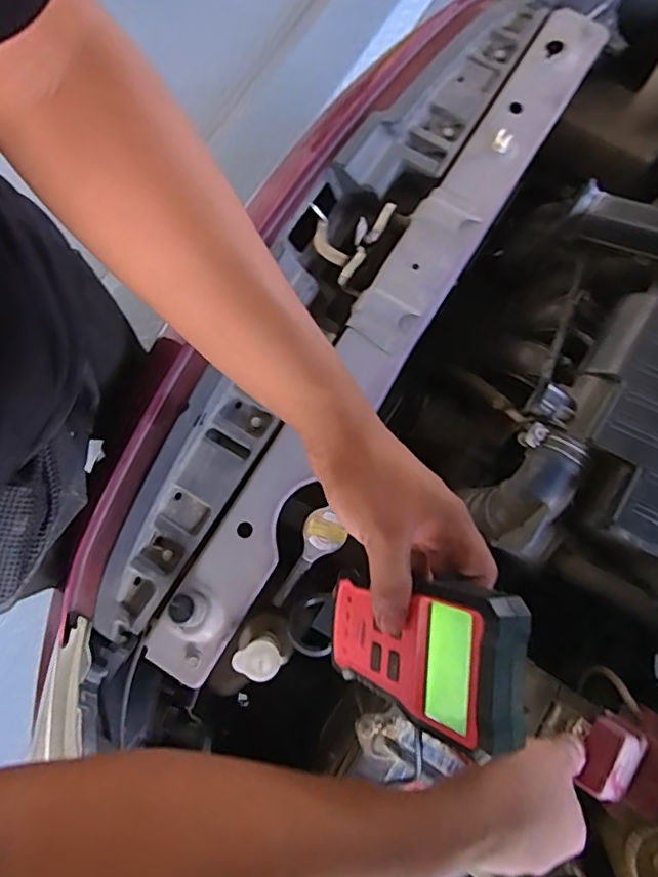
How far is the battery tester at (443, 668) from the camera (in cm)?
34.2
